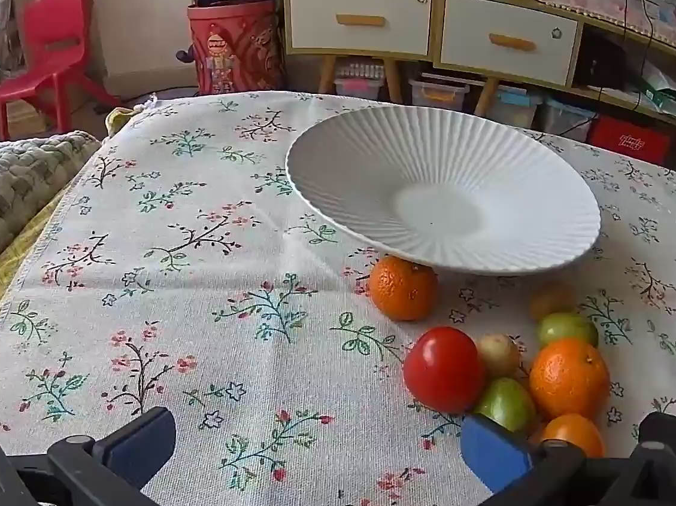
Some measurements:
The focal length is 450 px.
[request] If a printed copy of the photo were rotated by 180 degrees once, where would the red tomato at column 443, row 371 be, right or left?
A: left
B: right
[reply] A
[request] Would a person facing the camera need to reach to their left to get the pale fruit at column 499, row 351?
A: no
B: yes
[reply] B
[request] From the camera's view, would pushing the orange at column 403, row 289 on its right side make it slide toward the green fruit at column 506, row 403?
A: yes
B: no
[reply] B
